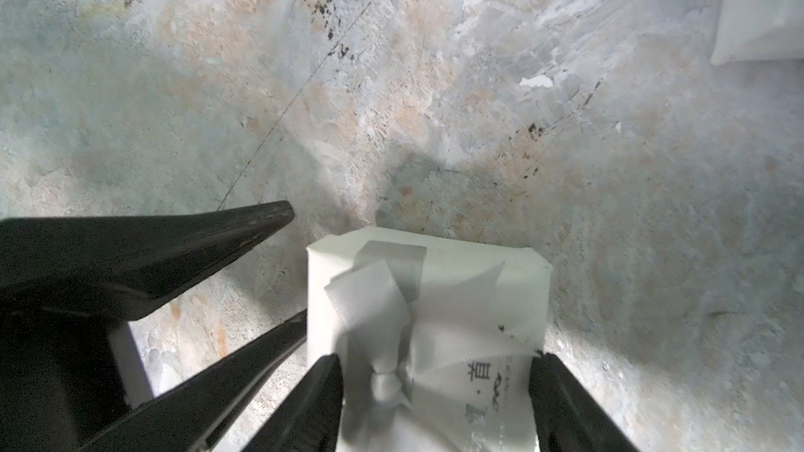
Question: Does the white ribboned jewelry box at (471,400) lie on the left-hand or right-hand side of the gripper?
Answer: right

